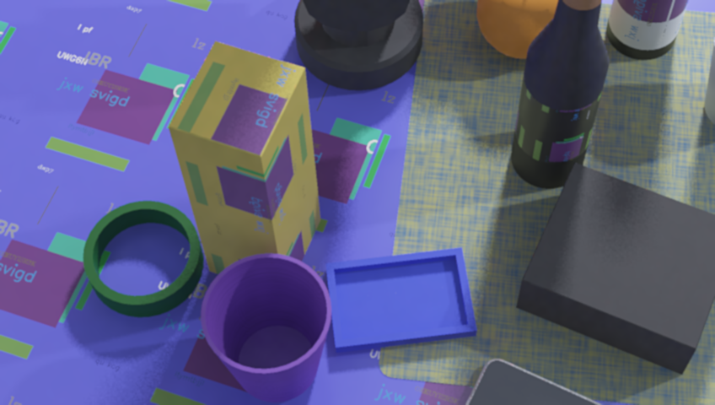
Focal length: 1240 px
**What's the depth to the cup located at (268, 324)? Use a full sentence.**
The cup located at (268, 324) appears at a camera distance of 951 millimetres.

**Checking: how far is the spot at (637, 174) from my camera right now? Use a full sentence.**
The distance from the camera to the spot at (637, 174) comes out to 1017 millimetres.

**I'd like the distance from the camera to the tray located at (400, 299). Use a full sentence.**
The camera depth at the tray located at (400, 299) is 963 millimetres.

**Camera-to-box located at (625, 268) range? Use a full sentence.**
The box located at (625, 268) has a depth from the camera of 920 millimetres.

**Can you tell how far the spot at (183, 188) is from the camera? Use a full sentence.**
The distance between the lens and the spot at (183, 188) is 1021 millimetres.

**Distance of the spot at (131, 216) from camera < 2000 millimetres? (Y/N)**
Y

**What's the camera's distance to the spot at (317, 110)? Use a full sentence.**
The picture puts the spot at (317, 110) at a depth of 1055 millimetres.

